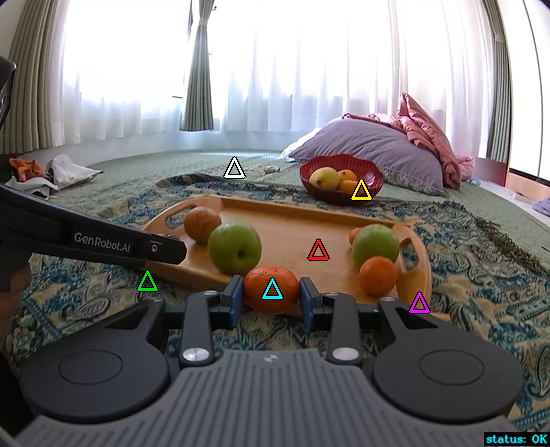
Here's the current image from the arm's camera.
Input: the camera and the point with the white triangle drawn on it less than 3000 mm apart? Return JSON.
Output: {"answer": true}
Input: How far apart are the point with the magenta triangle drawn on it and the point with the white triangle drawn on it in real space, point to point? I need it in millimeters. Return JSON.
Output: {"answer_mm": 944}
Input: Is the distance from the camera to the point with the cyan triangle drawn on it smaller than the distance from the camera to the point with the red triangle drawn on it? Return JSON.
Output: {"answer": true}
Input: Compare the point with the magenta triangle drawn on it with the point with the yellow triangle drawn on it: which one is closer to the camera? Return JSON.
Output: {"answer": "point with the magenta triangle drawn on it"}
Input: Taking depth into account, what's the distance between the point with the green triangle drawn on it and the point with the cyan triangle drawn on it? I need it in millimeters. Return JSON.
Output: {"answer_mm": 196}
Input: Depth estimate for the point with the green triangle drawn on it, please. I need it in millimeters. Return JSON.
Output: {"answer_mm": 262}
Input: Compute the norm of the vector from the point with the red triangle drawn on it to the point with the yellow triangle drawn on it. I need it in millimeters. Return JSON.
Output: {"answer_mm": 316}
